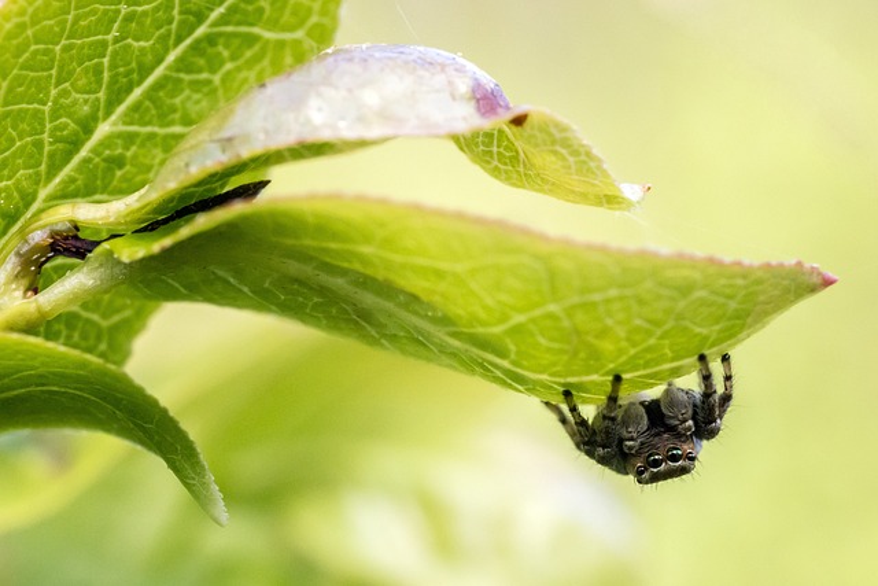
Question: How far away does the green leaf at [460, 287] sit from the point where this was shot?
Answer: The distance from the camera to the green leaf at [460, 287] is 2.8 in.

Question: What is the distance between the camera and the point at [722, 312]?
Answer: The point at [722, 312] lies at roughly 2.9 in from the camera.

Question: Next, the distance between the green leaf at [460, 287] and the point at [655, 319].
Answer: The vector from the green leaf at [460, 287] to the point at [655, 319] has a length of 0.3 in.

